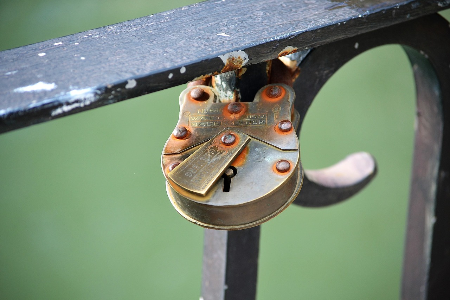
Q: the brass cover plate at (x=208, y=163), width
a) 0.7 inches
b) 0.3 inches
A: a
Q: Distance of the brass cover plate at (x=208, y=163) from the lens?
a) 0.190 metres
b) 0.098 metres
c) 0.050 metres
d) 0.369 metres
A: d
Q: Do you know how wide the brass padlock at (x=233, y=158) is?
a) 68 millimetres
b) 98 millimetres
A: a
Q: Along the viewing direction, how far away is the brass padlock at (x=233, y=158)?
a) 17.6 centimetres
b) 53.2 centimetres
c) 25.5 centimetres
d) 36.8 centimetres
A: d
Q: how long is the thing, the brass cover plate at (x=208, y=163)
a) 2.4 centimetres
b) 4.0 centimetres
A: b
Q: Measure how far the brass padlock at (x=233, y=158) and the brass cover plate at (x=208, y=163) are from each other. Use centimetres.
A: 1.2 centimetres
